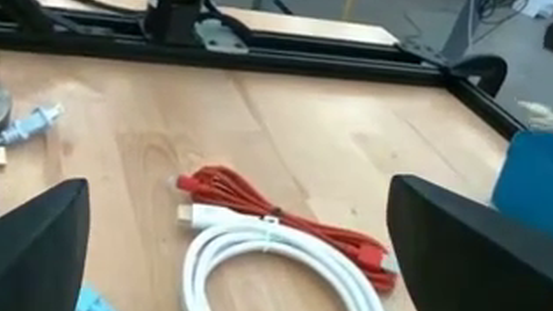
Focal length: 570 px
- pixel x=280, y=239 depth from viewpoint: 39.1 centimeters
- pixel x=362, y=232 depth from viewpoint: 45.5 centimeters
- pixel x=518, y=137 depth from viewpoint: 52.7 centimeters
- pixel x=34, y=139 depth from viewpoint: 41.5 centimeters
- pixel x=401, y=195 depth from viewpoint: 10.8 centimeters
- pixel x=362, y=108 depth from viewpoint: 64.3 centimeters
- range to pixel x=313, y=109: 60.3 centimeters
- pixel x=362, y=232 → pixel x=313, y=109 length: 18.4 centimeters
